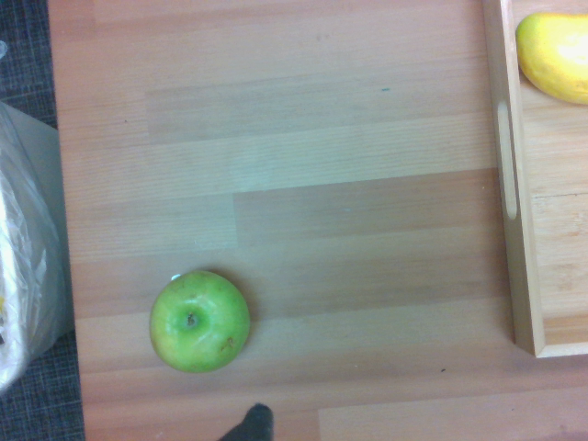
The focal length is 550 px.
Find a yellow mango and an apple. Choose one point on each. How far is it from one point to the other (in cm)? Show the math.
Yellow mango: at (552, 40), depth ≈ 39.3 cm
Apple: at (198, 326), depth ≈ 38.1 cm
Offset in the image plane ≈ 31.6 cm
Depth offset = 39.3 − 38.1 = 1.2 cm
Distance = √(offset in the image plane² + depth offset²) = √(31.6² + 1.2²) = 31.6 cm
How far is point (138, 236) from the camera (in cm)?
42.9
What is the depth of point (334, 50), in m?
0.435
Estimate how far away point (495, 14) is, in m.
0.401
